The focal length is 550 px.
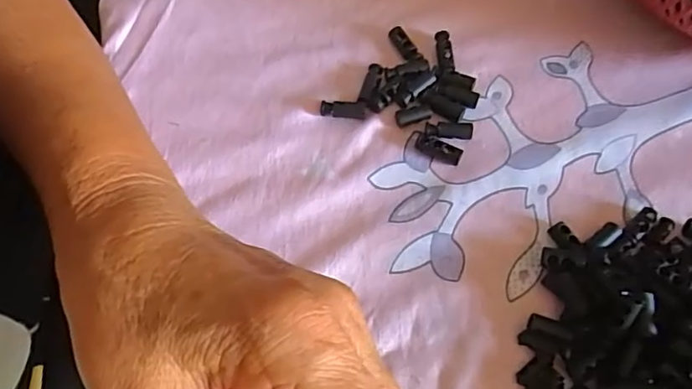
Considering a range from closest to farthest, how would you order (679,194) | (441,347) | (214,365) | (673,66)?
(214,365) → (441,347) → (679,194) → (673,66)

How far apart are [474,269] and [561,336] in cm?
4.7

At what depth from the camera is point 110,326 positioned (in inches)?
6.06

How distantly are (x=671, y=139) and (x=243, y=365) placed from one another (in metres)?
0.25

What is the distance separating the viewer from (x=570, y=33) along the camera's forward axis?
1.041 feet

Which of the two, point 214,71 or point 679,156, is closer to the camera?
point 679,156

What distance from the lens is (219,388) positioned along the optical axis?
0.15m

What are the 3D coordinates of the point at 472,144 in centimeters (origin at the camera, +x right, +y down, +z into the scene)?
(6.6, -2.6, 28.8)

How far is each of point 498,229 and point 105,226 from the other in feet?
0.59

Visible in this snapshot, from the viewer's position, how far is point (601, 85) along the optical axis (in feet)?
0.98

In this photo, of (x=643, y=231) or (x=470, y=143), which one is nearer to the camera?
(x=643, y=231)

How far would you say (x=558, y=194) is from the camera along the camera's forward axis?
0.900 feet

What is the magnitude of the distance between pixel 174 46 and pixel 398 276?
0.19 m

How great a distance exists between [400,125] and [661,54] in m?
0.15

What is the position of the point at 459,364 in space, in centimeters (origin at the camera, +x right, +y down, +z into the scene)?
(4.9, 7.4, 23.9)

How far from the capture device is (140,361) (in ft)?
0.49

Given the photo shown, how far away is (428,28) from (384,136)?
0.08 m

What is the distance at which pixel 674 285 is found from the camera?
229 mm

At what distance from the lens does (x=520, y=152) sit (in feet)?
0.94

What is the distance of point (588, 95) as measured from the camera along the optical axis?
0.30 m

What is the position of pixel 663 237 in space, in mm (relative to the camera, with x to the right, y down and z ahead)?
(149, 20, 258)

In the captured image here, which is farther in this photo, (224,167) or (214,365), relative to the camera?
(224,167)

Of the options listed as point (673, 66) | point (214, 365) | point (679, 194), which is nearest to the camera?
point (214, 365)
